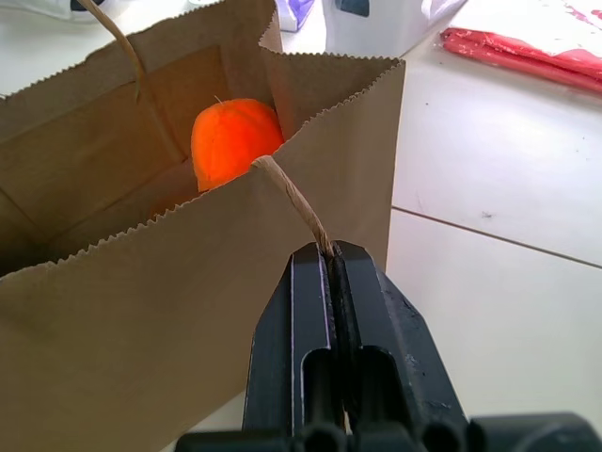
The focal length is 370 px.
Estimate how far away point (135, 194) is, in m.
0.253
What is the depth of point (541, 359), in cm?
20.1
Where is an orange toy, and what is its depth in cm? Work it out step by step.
Pixel: (235, 137)
Edge pixels: (191, 154), (276, 115)
Span in the image = sqrt((276 - 191)^2 + (154 - 115)^2) = 94 px
Physical span ≈ 5.0 cm
Depth = focal length * physical span / span in the image = 370 * 5.0 / 94 = 19.7 cm
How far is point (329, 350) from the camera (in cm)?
6.2
